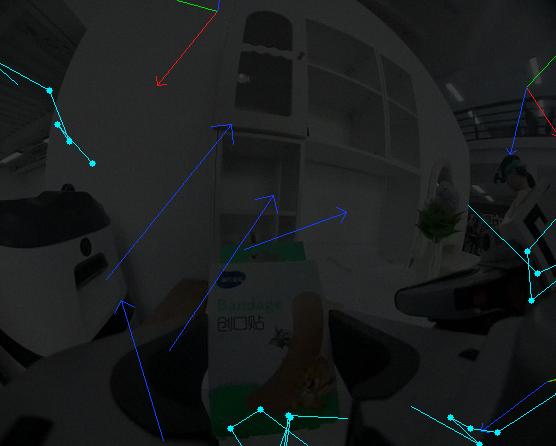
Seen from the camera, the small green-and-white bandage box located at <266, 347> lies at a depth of 7.0 centimeters.
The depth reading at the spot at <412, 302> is 12.5 centimeters.
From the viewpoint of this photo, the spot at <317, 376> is 6.4 centimeters away.
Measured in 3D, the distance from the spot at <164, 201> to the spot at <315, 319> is 77.5 centimeters.
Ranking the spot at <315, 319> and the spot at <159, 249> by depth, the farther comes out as the spot at <159, 249>.
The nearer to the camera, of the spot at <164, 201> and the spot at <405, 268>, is the spot at <164, 201>.
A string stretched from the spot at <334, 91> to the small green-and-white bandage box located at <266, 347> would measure 91.7 centimeters.
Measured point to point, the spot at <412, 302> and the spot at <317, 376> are 12.6 centimeters apart.
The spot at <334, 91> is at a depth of 64.0 centimeters.
